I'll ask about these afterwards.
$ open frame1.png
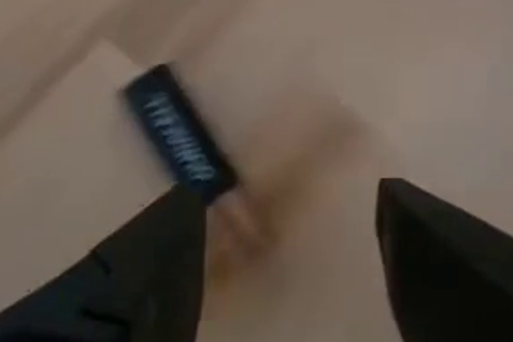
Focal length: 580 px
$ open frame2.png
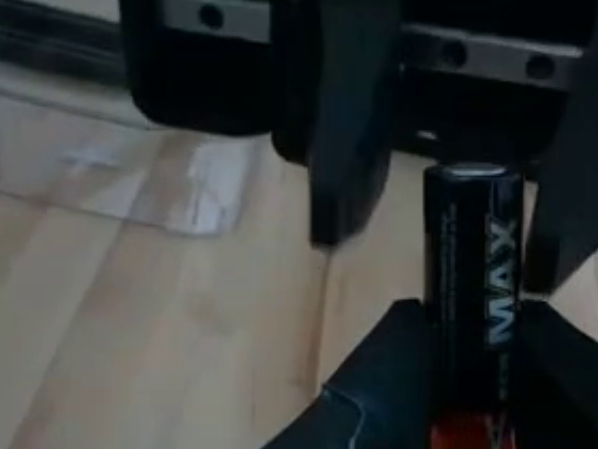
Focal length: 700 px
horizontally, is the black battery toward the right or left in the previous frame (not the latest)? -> left
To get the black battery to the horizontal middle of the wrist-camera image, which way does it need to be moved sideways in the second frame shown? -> left
